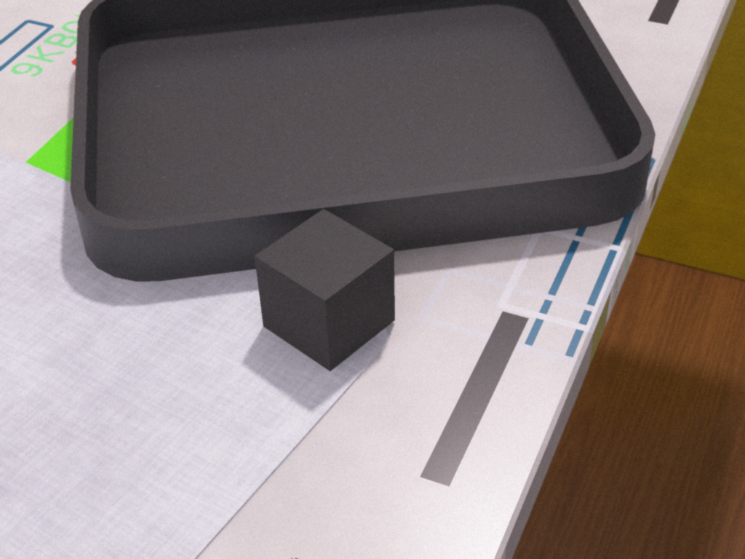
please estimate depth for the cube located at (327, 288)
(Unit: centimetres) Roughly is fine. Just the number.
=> 49
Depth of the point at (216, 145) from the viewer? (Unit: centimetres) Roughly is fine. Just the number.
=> 63
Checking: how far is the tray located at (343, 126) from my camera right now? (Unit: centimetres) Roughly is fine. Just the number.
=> 64
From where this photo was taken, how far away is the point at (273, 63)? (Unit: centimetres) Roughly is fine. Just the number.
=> 69
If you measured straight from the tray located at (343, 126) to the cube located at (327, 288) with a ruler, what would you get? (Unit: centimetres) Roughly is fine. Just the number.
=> 18
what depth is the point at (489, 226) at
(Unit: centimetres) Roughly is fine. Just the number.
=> 57
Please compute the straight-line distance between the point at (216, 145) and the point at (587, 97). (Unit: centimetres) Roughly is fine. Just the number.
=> 21
